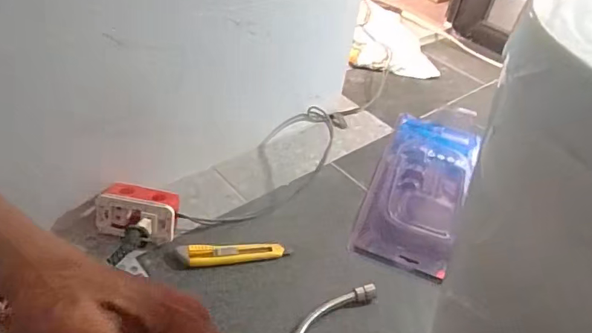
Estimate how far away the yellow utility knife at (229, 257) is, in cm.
66.4
